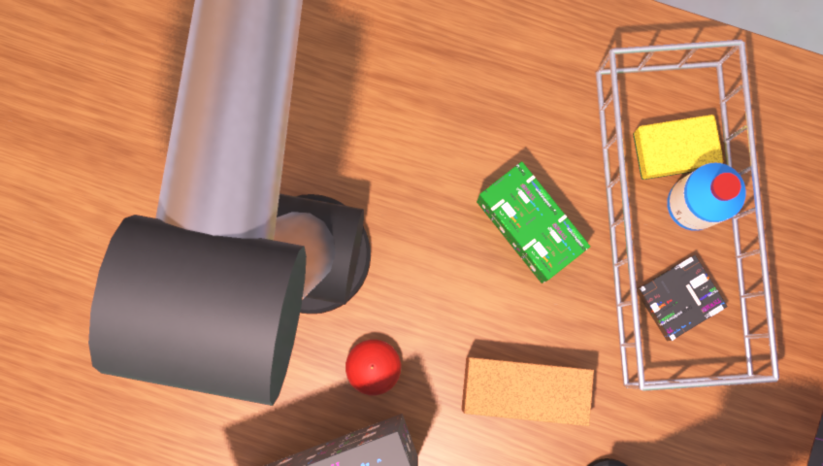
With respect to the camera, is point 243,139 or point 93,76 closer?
point 243,139

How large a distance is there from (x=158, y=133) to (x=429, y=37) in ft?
1.17

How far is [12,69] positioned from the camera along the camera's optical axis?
53.94 inches

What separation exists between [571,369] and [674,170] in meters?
0.28

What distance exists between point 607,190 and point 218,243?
2.385ft

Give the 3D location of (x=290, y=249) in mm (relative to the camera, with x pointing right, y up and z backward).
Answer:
(-79, -11, -721)

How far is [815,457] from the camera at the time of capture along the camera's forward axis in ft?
4.51

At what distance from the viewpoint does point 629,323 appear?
4.369ft

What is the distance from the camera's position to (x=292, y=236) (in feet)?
3.18

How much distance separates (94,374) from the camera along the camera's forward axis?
4.359 ft

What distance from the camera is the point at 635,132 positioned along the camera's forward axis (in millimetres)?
1342

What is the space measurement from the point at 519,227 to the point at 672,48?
0.27 m

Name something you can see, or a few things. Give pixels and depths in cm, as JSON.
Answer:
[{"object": "box", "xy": [681, 298], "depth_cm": 130.8}]

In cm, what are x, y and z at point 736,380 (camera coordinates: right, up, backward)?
(36.2, -16.4, -122.2)

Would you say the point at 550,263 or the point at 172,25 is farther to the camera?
the point at 172,25

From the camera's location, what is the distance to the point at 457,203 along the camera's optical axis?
1349mm

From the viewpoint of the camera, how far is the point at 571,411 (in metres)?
1.24

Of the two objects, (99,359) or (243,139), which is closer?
(99,359)
